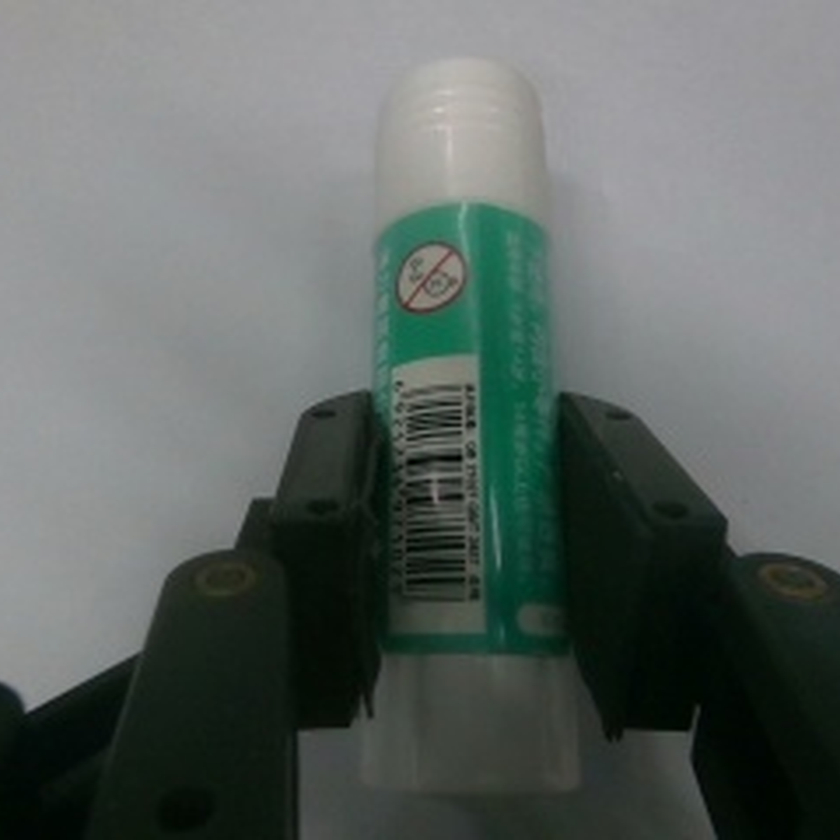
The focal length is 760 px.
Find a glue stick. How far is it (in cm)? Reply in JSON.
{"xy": [474, 729], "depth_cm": 7.1}
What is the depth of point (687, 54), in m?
0.141
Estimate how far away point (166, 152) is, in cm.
13.3
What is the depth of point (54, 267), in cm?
12.5
